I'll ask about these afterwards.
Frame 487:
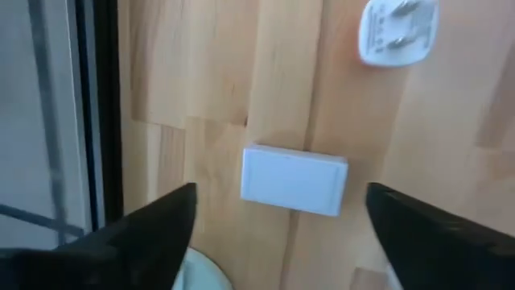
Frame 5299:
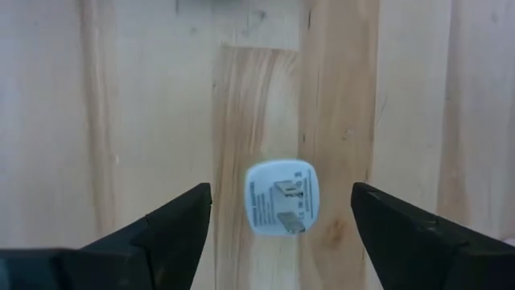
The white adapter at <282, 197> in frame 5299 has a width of 0.03m.
